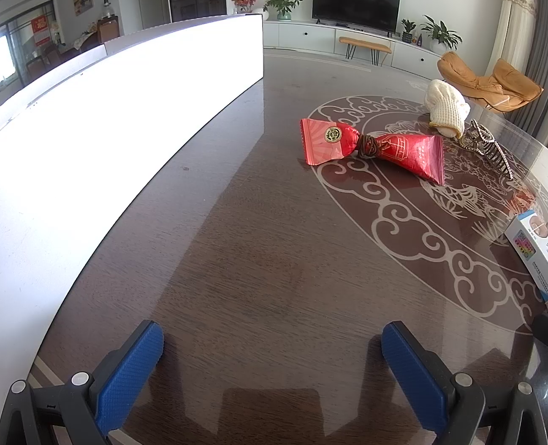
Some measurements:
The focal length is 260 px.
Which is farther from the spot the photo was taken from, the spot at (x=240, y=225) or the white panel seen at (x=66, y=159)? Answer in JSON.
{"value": "spot at (x=240, y=225)"}
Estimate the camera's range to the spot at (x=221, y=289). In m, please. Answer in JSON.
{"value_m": 0.127}
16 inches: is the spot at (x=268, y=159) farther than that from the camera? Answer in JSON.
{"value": false}
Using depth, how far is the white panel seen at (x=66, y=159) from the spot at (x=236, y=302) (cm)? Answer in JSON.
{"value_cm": 11.6}
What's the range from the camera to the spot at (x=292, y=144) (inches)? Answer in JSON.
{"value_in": 8.5}
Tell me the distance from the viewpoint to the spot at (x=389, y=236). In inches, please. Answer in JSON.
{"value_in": 5.9}
